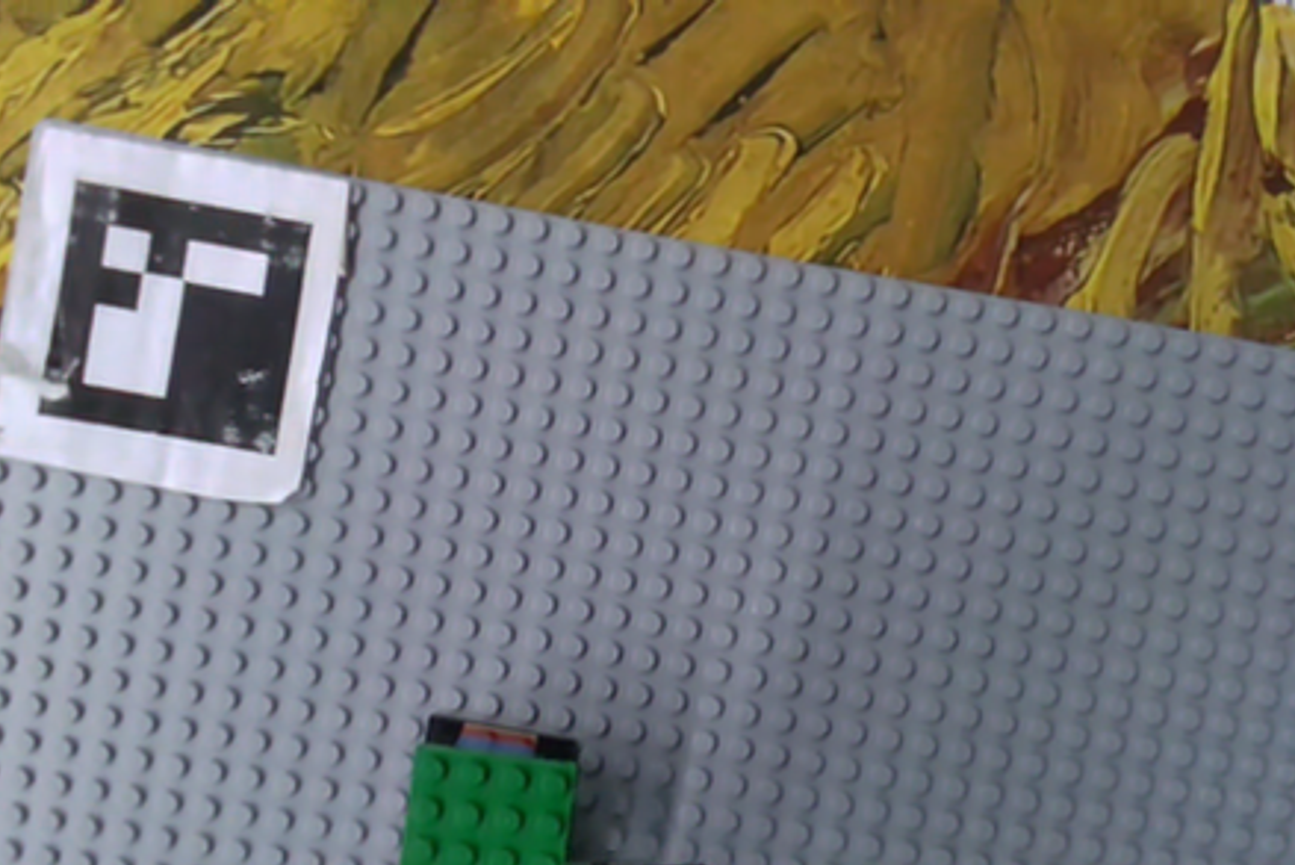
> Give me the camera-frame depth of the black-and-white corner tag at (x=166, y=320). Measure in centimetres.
28.3 centimetres
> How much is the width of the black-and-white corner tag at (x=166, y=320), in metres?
0.067 metres
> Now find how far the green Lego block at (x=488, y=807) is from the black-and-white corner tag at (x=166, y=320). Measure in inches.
4.8 inches
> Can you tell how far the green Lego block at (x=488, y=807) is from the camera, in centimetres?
26.6 centimetres
